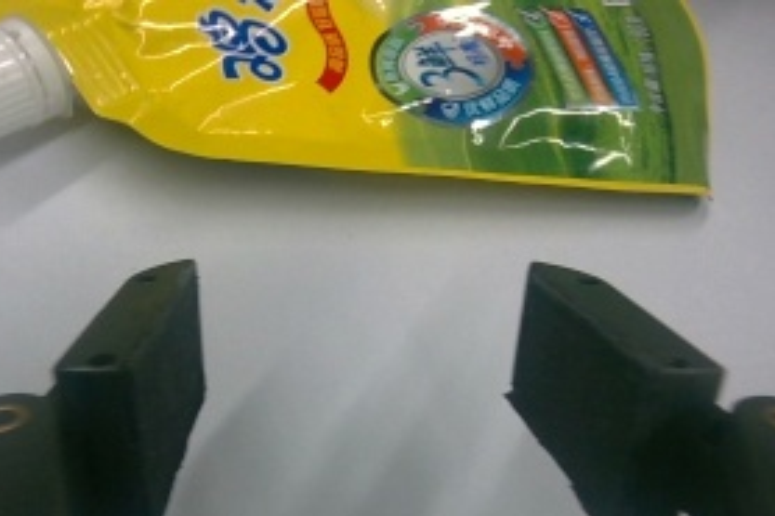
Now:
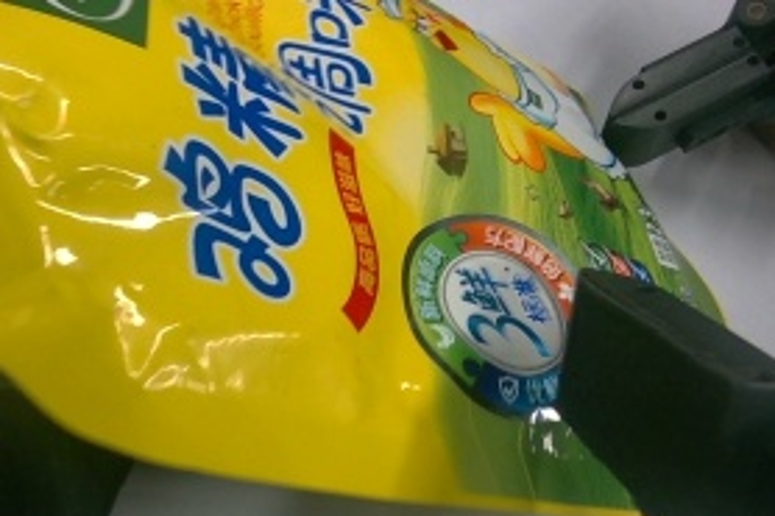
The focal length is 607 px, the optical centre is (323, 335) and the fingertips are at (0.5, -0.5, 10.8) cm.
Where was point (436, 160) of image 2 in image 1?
out of view
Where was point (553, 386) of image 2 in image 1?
[487, 103]
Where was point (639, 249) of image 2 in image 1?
[583, 1]
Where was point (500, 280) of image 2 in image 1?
[449, 46]
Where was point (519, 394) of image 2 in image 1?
[459, 111]
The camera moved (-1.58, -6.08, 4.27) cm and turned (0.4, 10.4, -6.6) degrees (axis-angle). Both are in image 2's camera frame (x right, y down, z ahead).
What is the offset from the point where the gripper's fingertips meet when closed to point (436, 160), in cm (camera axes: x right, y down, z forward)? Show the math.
Match in image 1: out of view, so can't triangulate
Depth ≈ 12.0 cm
Right of the camera = (x − centre x) × depth / focal length = (436 − 323) × 12.0 / 607 = 2.2 cm
Down from the camera = (y − centre y) × depth / focal length = (160 − 335) × 12.0 / 607 = -3.5 cm
Offset = (right, down, depth) − fingertips = (2.2, -3.5, 12.0) − (0.5, -0.5, 10.8) = (1.7, -3.0, 1.2) cm
Between the fingers? no
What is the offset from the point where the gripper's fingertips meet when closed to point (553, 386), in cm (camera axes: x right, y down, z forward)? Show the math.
Match in image 1: (487, 103)
Lens distortion: small
Corrected for the turn = (487, 103) rotated by (-0.4, -10.4, 6.6) degrees = (397, 129)
Parallax in y = 129 − 386 = -257 px
Pixels from centre = 129 − 335 = -206 px
Depth = (focal length × move down − pixels from centre × move ahead) / parallax = (607 × (-6.08) − (-206) × 4.27) / (-257) = (-3690.56 − (-879.62)) / (-257) = -2810.94 / (-257) = 10.9 cm
Right of the camera = (x − centre x) × depth / focal length = (553 − 323) × 10.9 / 607 = 4.1 cm
Down from the camera = (y − centre y) × depth / focal length = (386 − 335) × 10.9 / 607 = 0.9 cm
Offset = (right, down, depth) − fingertips = (4.1, 0.9, 10.9) − (0.5, -0.5, 10.8) = (3.6, 1.4, 0.1) cm
Between the fingers? maybe
